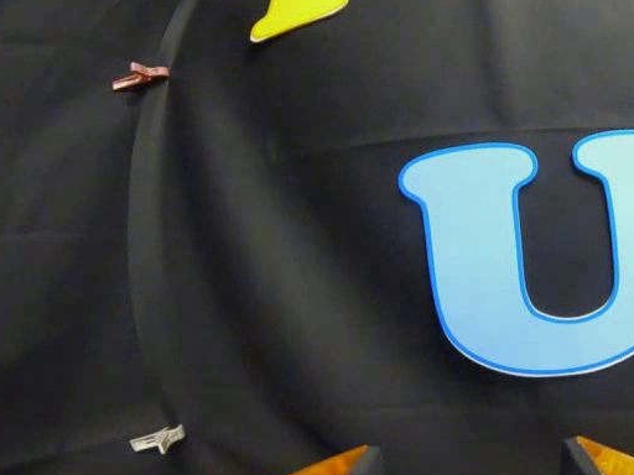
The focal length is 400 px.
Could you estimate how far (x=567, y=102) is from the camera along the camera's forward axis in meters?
0.345

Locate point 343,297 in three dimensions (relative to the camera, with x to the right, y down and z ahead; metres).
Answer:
(0.032, 0.083, 0.485)

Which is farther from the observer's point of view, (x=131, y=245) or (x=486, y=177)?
(x=131, y=245)

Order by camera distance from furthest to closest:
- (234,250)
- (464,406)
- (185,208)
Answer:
(185,208) > (234,250) > (464,406)

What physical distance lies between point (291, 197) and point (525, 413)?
42.2cm

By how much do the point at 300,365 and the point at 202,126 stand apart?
0.456m

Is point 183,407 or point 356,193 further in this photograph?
point 183,407

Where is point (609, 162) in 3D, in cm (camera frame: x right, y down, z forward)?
(28.8, -9.9, 31.8)

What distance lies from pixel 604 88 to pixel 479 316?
1.074 ft

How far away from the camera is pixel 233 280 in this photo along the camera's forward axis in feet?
1.906

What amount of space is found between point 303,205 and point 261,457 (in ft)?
1.506

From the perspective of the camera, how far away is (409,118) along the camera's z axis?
444 mm

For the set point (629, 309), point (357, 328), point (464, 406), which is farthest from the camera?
point (357, 328)

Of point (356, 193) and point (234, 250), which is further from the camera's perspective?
point (234, 250)

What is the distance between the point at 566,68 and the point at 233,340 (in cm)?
61.2

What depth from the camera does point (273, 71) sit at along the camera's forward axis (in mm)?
568

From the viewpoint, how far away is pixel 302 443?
1.730 feet

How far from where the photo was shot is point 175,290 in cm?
65.0

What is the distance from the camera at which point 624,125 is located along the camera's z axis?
31.0 centimetres

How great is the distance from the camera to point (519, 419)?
1.171 ft

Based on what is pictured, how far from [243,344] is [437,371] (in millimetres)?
300

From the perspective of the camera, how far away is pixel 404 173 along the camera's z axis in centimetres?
44.2

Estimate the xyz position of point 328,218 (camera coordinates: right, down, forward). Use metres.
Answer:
(0.014, -0.027, 0.498)
